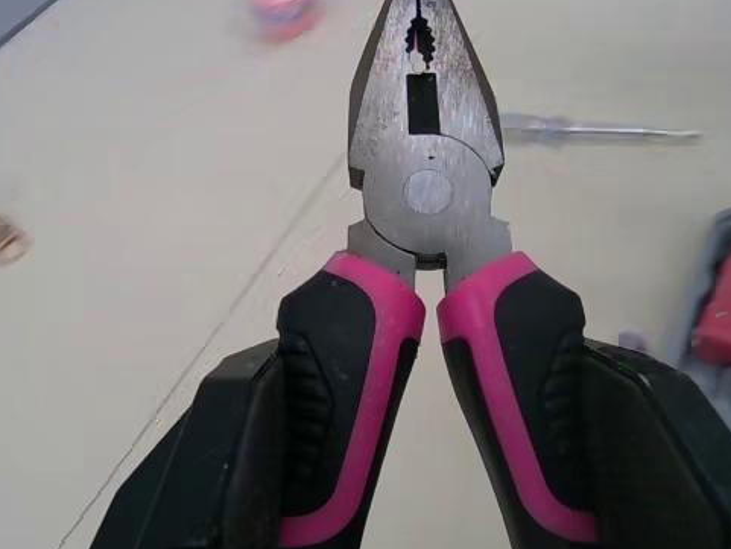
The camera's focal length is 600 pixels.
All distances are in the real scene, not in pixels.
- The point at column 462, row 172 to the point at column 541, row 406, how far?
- 3.9 centimetres
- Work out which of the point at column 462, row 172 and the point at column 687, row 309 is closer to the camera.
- the point at column 462, row 172
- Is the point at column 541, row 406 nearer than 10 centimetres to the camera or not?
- yep
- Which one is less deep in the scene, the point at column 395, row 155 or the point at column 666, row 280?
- the point at column 395, row 155
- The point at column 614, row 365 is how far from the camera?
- 7.9 centimetres
